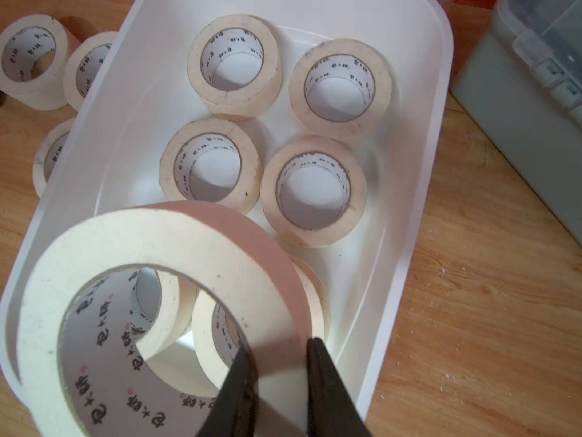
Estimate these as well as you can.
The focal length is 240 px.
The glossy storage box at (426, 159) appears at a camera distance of 21.0 centimeters.
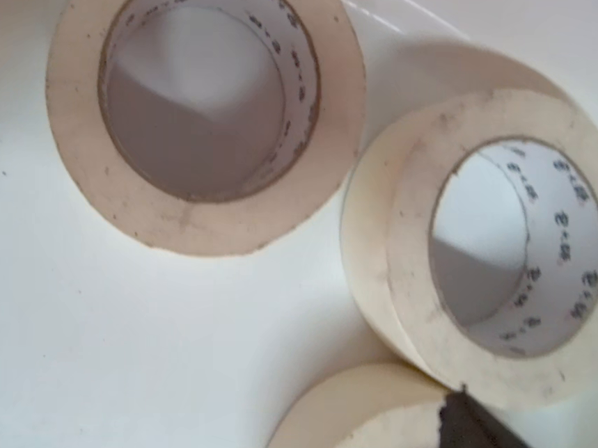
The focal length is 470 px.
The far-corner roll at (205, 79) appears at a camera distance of 19.2 centimeters.
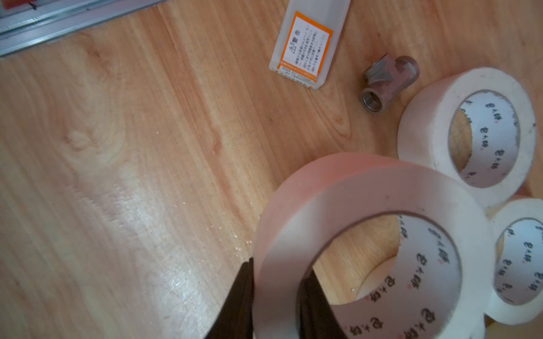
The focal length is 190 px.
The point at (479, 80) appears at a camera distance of 16.4 centimeters.
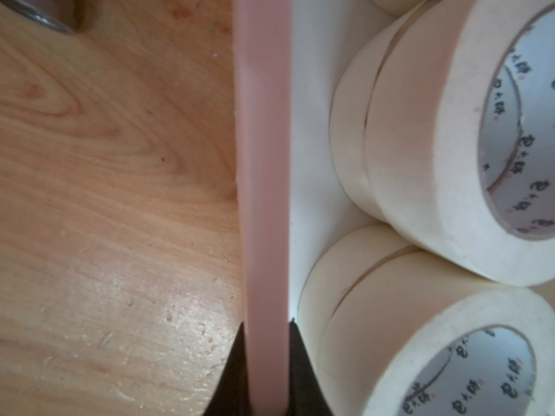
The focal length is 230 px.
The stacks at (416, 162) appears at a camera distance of 8.6 centimeters.
